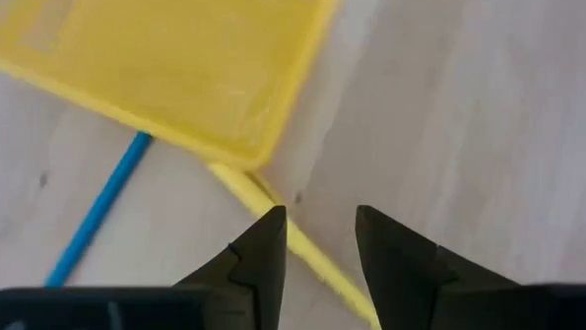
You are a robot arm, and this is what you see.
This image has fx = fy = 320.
Pixel x=33, y=257 lies at roughly 0.167 m from the camera.
The blue pen located at x=97, y=218 has a depth from the camera of 0.169 m.
The yellow pencil located at x=302, y=252 sits 0.168 m from the camera.
The distance separating the blue pen located at x=97, y=218 and the yellow pencil located at x=302, y=252 is roughly 0.111 m.
Measured from the camera, pixel x=279, y=198 is 0.172 m away.
The camera is separated from pixel x=495, y=105 by 0.180 m.
The distance from the camera to pixel x=165, y=89 is 0.175 m.
